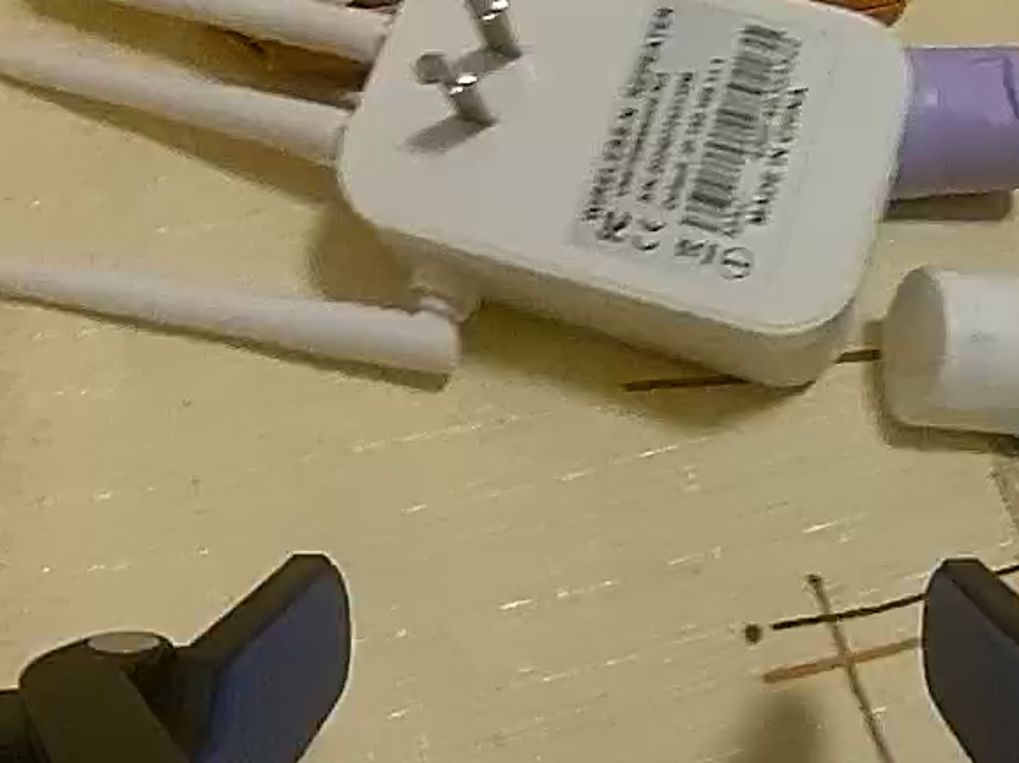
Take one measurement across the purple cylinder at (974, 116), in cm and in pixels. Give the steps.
Physical size ≈ 2.9 cm
Endpoints: (974, 46), (974, 196)
Size in pixels = 196 - 46 = 150 px
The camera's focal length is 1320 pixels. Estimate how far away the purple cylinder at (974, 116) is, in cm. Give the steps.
Distance = focal length * physical size / size in pixels = 1320 * 2.9 / 150 = 25.5 cm
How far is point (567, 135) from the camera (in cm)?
20.9
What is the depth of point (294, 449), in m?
0.211
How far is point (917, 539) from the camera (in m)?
0.216
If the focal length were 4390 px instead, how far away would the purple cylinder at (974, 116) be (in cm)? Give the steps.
Distance = focal length * physical size / size in pixels = 4390 * 2.9 / 150 = 84.9 cm
